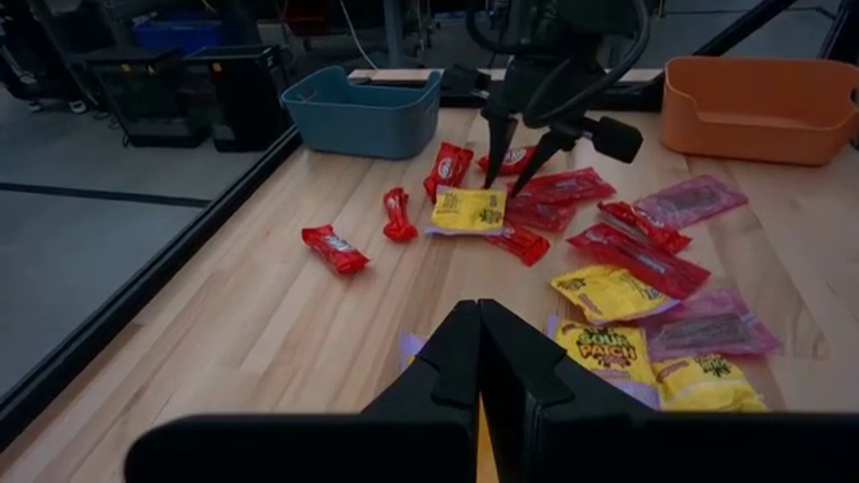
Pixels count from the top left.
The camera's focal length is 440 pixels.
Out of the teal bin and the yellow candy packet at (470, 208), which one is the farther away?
the teal bin

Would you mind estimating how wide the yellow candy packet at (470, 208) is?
approximately 0.072 m

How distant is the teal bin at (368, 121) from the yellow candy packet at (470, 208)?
approximately 0.188 m

